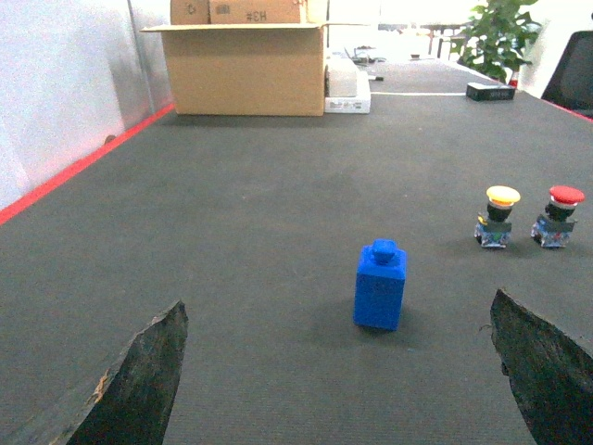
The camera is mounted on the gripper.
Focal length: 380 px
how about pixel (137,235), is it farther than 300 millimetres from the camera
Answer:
yes
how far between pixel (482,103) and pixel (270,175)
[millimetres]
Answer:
910
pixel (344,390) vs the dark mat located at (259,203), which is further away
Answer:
dark mat located at (259,203)
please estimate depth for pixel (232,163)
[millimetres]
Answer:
804
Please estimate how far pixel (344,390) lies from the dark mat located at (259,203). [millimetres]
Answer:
381
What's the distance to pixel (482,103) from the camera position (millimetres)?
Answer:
1268
